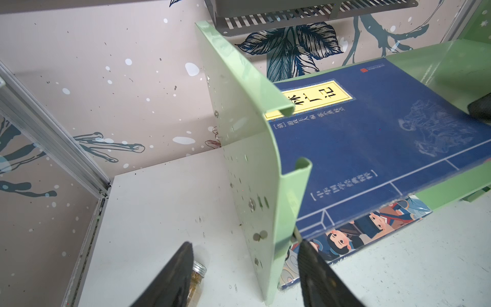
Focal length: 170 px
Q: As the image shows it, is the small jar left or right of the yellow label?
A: left
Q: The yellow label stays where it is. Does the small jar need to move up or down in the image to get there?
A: up
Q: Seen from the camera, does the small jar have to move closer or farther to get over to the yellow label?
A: closer
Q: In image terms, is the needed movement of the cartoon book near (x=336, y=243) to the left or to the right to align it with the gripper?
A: left
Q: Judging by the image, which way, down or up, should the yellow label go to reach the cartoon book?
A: down
